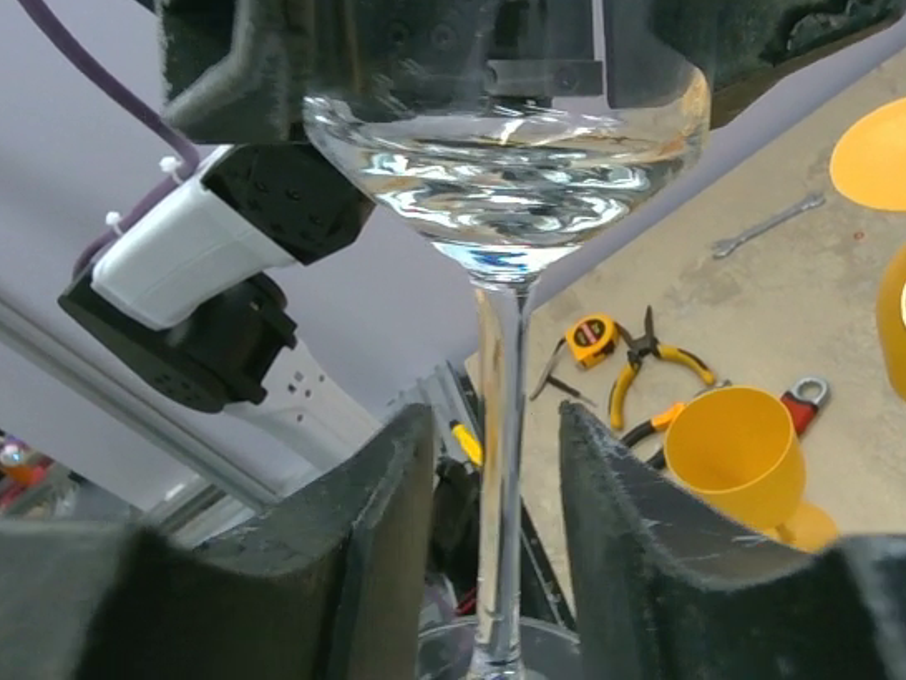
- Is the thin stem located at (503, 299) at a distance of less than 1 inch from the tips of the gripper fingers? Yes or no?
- no
